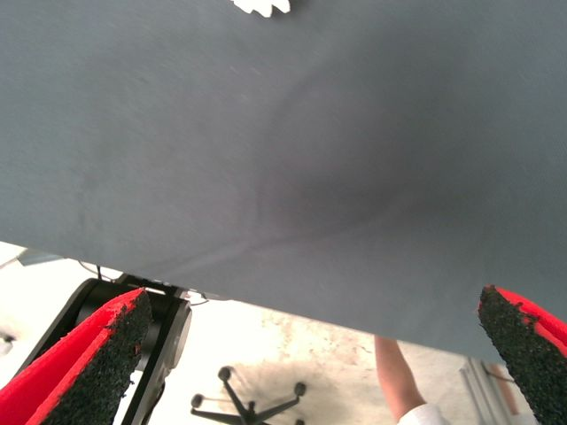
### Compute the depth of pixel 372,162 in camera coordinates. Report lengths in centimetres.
19.9 centimeters

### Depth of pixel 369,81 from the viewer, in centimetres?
17.5 centimeters

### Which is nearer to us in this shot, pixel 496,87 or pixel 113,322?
pixel 113,322

